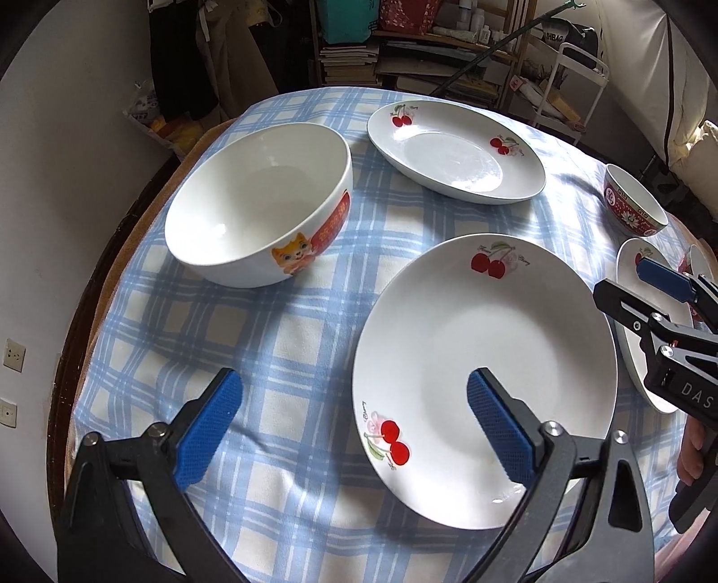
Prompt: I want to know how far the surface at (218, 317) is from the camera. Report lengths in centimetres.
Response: 18.2 cm

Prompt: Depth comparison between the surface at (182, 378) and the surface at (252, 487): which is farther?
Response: The surface at (182, 378)

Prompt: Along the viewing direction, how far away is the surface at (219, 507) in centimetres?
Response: 12.2 cm

